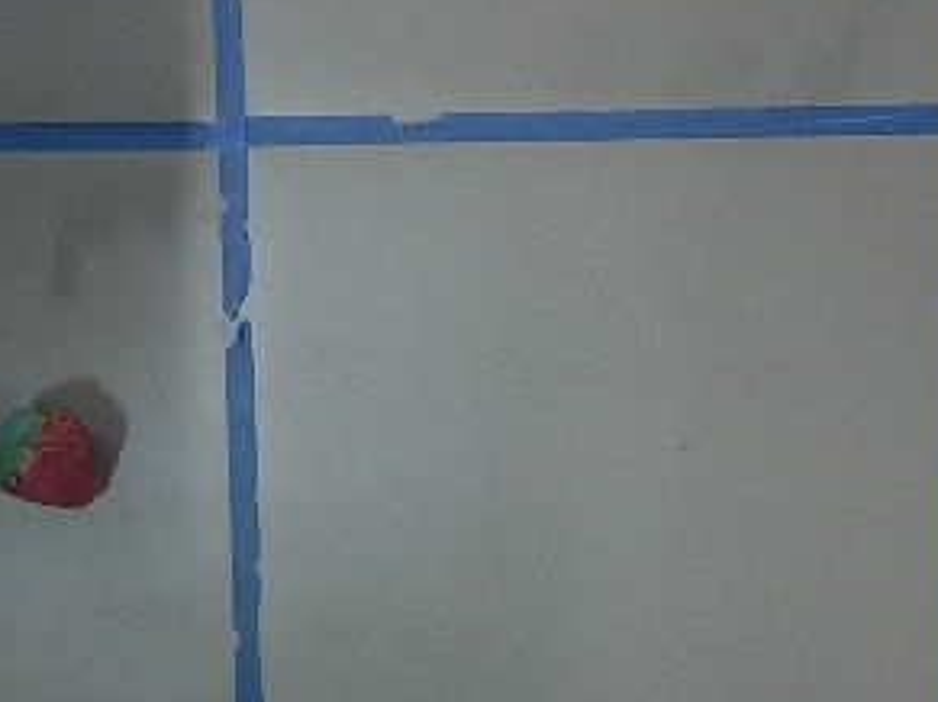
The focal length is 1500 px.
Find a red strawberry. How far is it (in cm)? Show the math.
Position in the image: (46, 462)
Endpoints: (42, 505), (55, 409)
Span in the image = sqrt((55 - 42)**2 + (505 - 409)**2) = 97 px
True span ~ 3.1 cm
Distance = focal length * true span / span in the image = 1500 * 3.1 / 97 = 47.9 cm
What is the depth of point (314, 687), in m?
0.511
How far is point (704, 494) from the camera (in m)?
0.500
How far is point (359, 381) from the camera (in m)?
0.502
